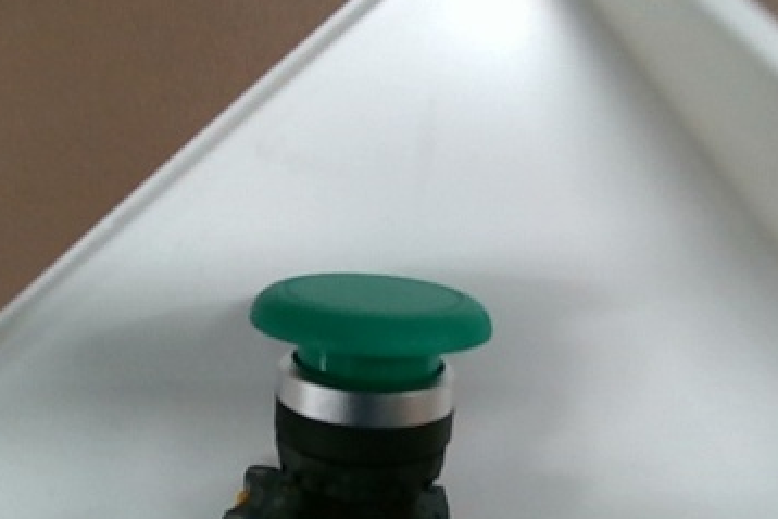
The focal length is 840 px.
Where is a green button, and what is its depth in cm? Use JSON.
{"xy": [366, 333], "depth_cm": 13.8}
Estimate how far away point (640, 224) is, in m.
0.230
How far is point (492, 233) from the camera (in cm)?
23.1
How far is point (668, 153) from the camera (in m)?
0.227
